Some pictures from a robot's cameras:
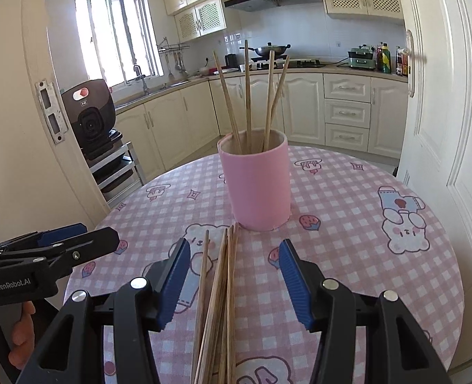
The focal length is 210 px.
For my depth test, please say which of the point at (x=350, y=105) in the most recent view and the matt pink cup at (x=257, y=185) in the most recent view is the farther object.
The point at (x=350, y=105) in the most recent view.
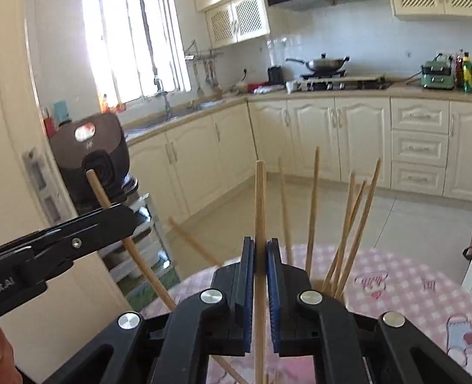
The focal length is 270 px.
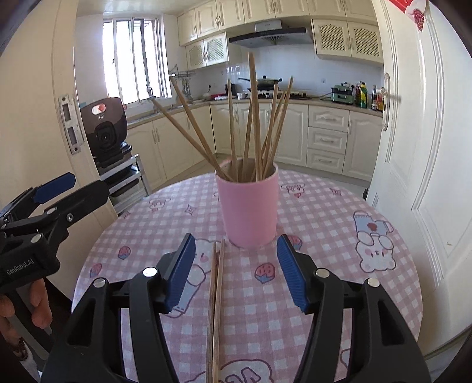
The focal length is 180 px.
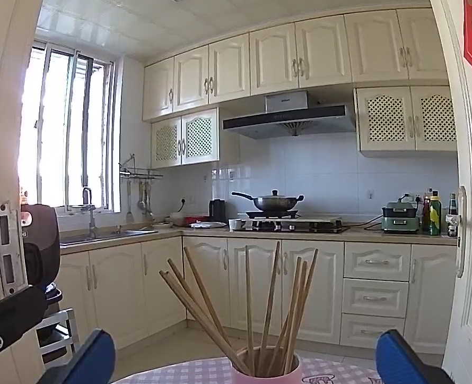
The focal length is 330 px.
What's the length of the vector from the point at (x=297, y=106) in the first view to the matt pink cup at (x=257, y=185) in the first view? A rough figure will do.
69 in.
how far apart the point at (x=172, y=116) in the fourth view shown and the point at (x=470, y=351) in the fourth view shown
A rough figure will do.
108 in.
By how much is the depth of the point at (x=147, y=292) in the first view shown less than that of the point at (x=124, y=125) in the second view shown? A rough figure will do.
78 in.
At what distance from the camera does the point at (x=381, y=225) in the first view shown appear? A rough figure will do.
9 in.
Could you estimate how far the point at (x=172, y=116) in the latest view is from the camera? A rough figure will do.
112 in.
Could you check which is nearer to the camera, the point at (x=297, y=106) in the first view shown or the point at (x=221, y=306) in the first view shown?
The point at (x=221, y=306) in the first view shown.
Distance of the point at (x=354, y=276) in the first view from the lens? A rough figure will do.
7 in.
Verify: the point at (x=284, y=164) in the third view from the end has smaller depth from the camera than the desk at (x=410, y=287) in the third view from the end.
No.
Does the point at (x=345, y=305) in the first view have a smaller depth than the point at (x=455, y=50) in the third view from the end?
Yes.
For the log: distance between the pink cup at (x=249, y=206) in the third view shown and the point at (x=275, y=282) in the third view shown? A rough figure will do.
4 in.
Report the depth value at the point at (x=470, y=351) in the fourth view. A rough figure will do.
22 in.
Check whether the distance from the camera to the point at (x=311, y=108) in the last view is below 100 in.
Yes.
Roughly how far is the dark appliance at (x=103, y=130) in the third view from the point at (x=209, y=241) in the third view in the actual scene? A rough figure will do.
31 in.
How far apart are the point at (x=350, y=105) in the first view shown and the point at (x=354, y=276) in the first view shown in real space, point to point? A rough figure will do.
67 in.
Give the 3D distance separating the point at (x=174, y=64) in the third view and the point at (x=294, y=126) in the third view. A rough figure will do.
74 in.
